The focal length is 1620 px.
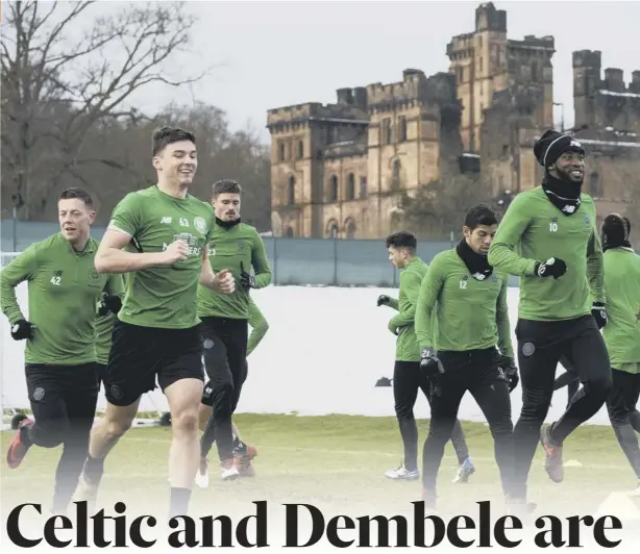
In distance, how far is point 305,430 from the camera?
56.7ft

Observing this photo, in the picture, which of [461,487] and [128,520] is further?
[461,487]

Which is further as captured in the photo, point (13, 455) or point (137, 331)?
point (13, 455)

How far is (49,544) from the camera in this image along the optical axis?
781cm

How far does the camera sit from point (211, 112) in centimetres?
4625

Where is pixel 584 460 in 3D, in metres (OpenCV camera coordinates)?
(2.16, 1.51, 13.30)

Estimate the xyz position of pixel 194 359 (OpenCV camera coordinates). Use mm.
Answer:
(-643, 425, 8320)

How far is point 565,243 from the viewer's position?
29.1 ft

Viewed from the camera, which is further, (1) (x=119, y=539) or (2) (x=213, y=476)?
(2) (x=213, y=476)

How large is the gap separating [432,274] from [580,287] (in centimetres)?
96

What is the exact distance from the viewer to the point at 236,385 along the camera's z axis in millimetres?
11523

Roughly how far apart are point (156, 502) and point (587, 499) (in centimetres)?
270

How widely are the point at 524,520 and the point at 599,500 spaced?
1694 millimetres

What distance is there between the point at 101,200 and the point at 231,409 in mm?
36963

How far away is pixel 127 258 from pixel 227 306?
10.9 feet

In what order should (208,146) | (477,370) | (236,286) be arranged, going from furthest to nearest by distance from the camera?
1. (208,146)
2. (236,286)
3. (477,370)

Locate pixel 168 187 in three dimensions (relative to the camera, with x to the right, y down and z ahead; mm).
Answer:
(-781, -459, 8367)

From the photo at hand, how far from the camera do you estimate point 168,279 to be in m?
8.26

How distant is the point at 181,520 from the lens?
800 centimetres

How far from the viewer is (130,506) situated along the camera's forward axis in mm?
9844

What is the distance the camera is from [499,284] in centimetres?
961

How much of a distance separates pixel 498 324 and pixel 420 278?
199 centimetres

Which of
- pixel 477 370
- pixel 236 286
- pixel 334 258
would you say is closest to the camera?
pixel 477 370
